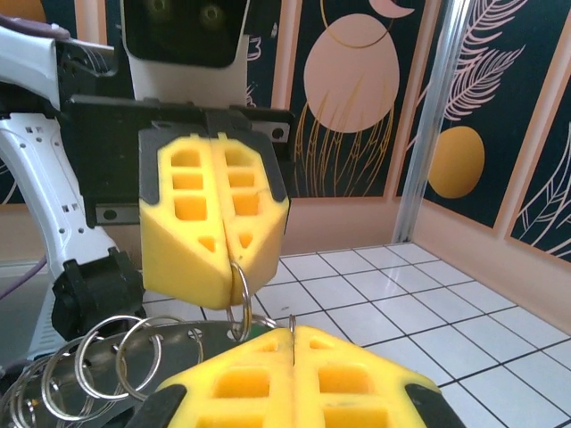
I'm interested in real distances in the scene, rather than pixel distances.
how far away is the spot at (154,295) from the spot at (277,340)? The distance is about 0.566 m.
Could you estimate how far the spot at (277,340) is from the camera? The camera is 0.082 m from the spot at (277,340).
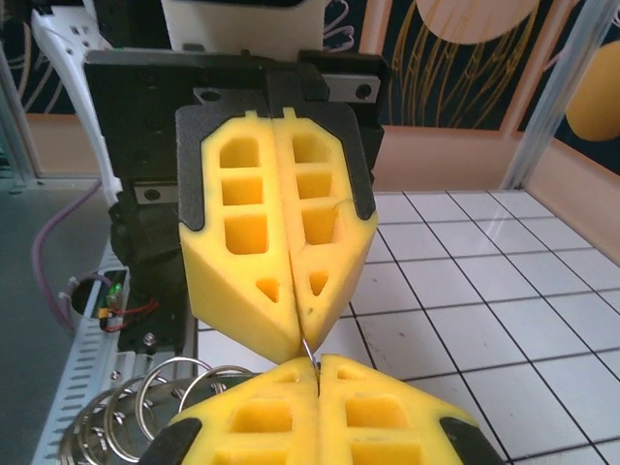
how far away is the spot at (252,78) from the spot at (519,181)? The distance is about 0.938 m.
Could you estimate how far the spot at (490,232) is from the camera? The camera is 0.701 m from the spot at (490,232).
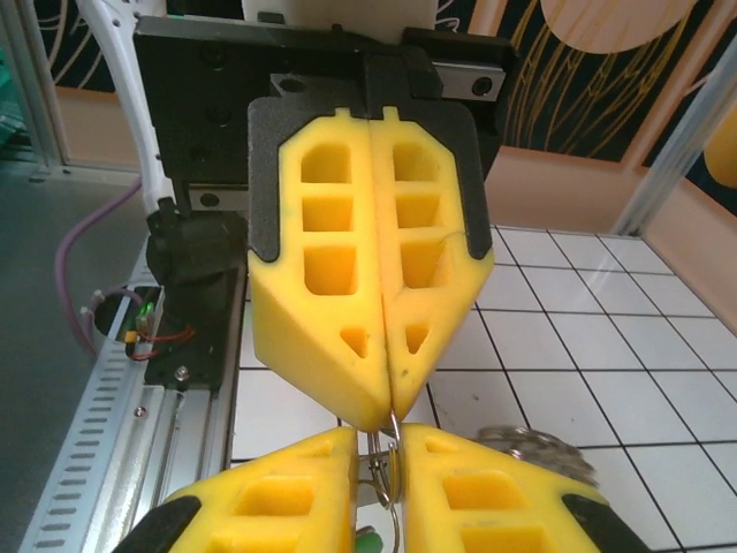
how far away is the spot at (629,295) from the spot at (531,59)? The distance is about 0.387 m.
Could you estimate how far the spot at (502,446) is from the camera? The camera is 0.445 m from the spot at (502,446).
